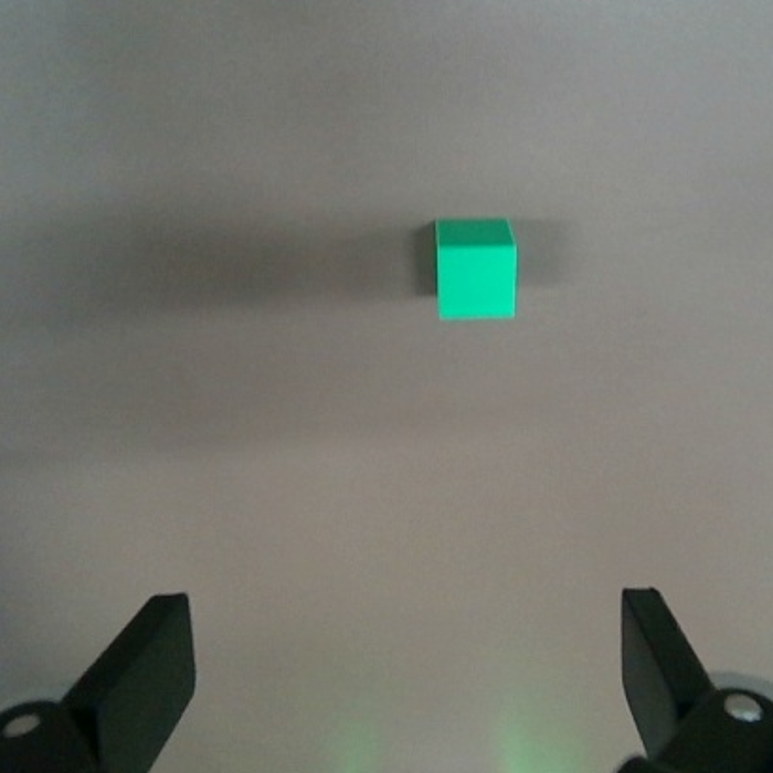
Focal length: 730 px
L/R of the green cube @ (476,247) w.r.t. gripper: Right.
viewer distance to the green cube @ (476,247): 319 mm.
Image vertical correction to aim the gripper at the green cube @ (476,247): Up.
